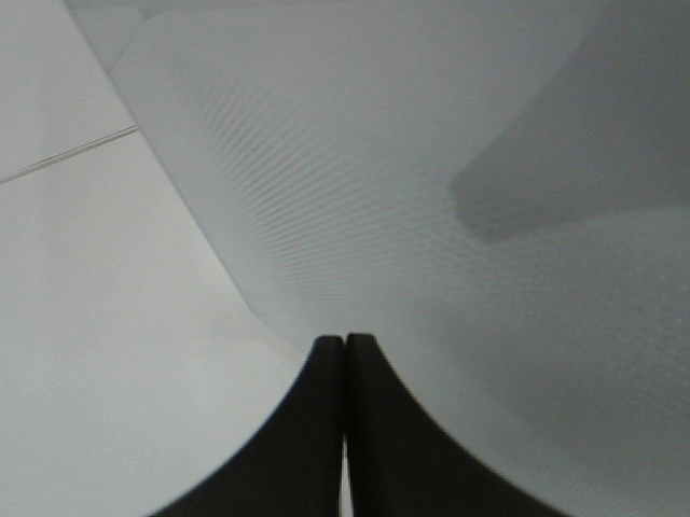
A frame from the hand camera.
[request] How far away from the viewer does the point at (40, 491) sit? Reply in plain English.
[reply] The camera is separated from the point at (40, 491) by 29.1 centimetres.
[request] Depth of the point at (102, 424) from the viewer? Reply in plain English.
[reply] From the lens, the point at (102, 424) is about 30.9 centimetres away.
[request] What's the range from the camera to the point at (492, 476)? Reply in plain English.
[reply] The range from the camera to the point at (492, 476) is 6.7 centimetres.
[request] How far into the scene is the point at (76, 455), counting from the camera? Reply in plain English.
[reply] From the viewpoint of this photo, the point at (76, 455) is 30.0 centimetres away.
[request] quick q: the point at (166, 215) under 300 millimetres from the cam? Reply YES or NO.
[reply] NO
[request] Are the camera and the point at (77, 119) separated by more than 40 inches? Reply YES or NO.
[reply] NO
